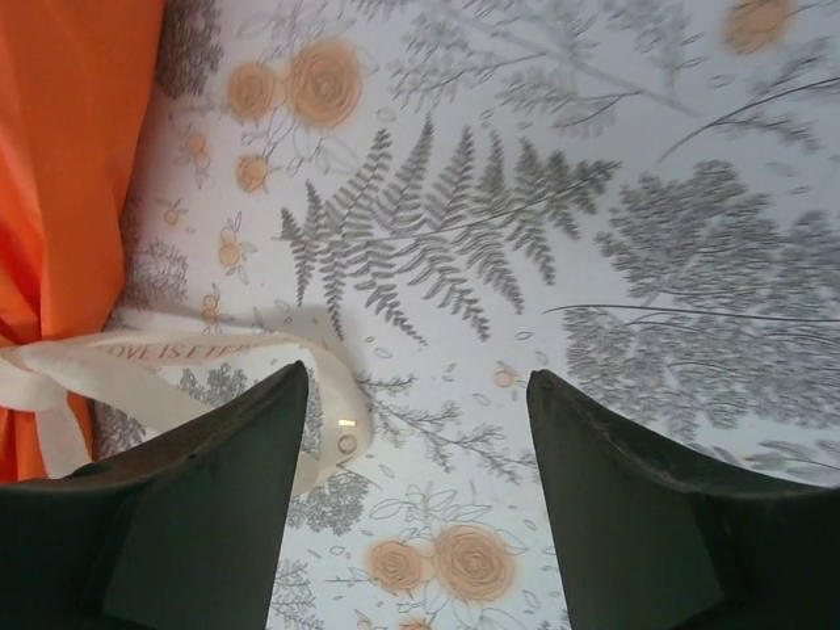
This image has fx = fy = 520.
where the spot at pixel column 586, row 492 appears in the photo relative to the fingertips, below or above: Below.
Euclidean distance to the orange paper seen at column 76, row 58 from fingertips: 8 in.
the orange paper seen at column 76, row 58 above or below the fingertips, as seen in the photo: Above.
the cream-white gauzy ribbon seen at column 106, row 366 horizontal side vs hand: Left.
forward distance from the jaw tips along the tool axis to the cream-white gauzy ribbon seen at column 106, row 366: 2 in.
